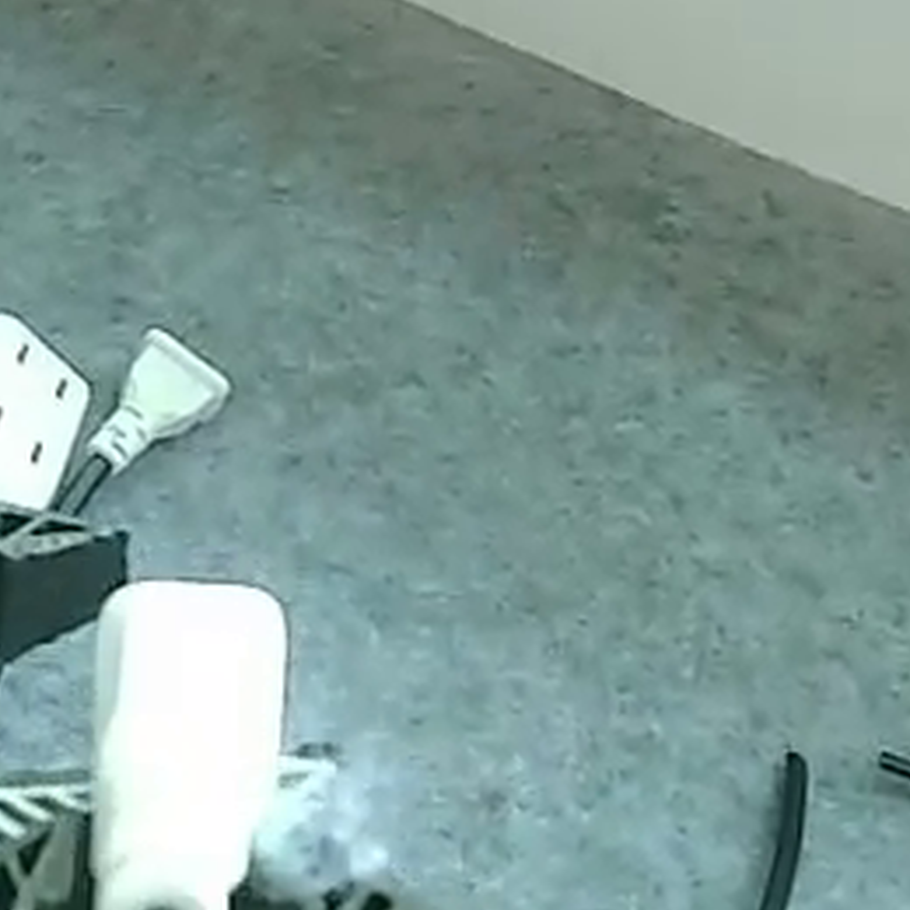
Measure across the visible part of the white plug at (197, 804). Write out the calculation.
Real size ≈ 1.3 cm
Edges: (97, 800), (272, 807)
Apparent size = √((272 - 97)² + (807 - 800)²) = 175 px
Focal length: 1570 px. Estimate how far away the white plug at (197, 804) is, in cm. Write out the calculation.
Distance = focal length × real size / apparent size = 1570 × 1.3 / 175 = 11.7 cm
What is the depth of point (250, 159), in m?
0.431
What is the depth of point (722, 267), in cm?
42.1
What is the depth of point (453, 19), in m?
0.531
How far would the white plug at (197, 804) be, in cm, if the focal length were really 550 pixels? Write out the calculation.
Distance = focal length × real size / apparent size = 550 × 1.3 / 175 = 4.1 cm
